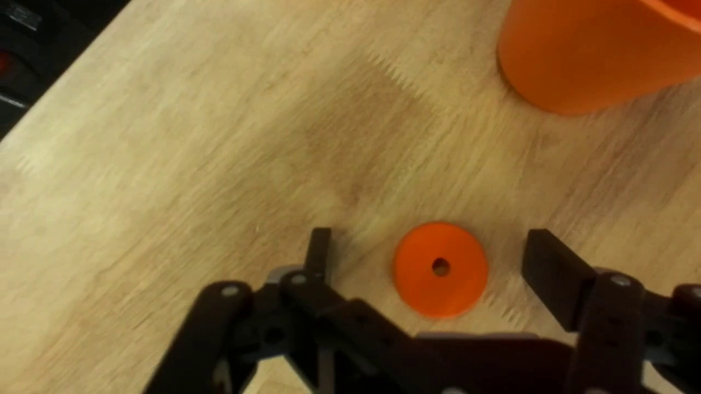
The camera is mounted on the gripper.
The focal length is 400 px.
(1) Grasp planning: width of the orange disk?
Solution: It measures about 3.7 centimetres.
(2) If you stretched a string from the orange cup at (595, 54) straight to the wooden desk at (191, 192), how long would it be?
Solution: About 15.2 centimetres, straight-line.
